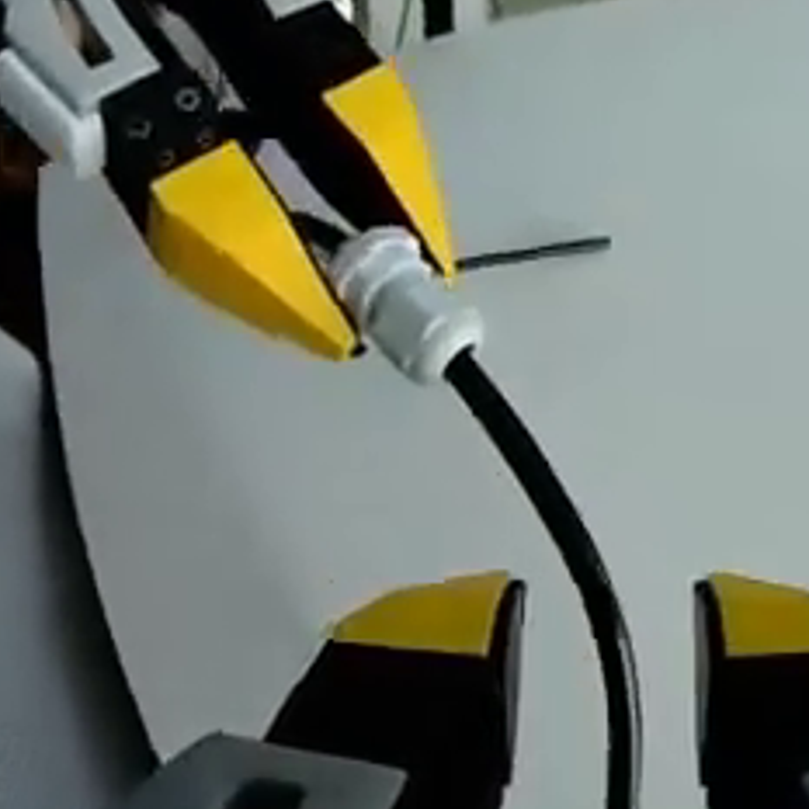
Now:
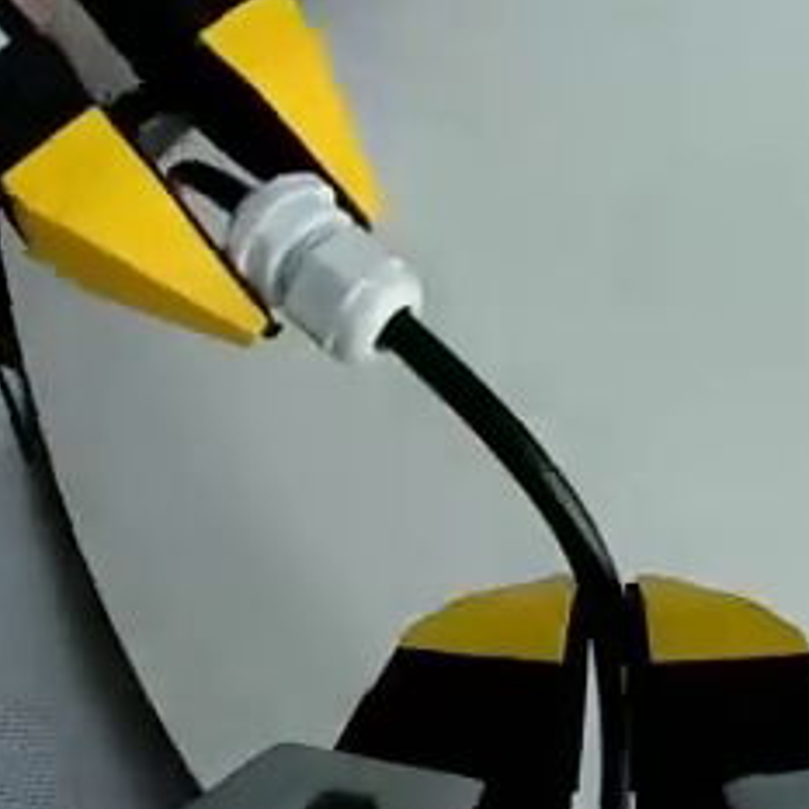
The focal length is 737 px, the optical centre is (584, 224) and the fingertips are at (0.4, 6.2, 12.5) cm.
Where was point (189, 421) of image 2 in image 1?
[196, 409]
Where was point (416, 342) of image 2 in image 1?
[471, 376]
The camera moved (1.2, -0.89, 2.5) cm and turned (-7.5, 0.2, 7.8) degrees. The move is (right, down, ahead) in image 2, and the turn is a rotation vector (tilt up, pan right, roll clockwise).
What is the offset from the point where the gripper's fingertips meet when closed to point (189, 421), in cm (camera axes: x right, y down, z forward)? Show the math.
Same point in image 1: (196, 409)
Lens distortion: too large to triangulate
Estimated depth ≈ 28.4 cm
Right of the camera ≈ -17.5 cm
Down from the camera ≈ 8.7 cm
Offset = (right, down, depth) − fingertips = (-17.5, 8.7, 28.4) − (0.4, 6.2, 12.5) = (-17.9, 2.5, 15.9) cm
Between the fingers? no
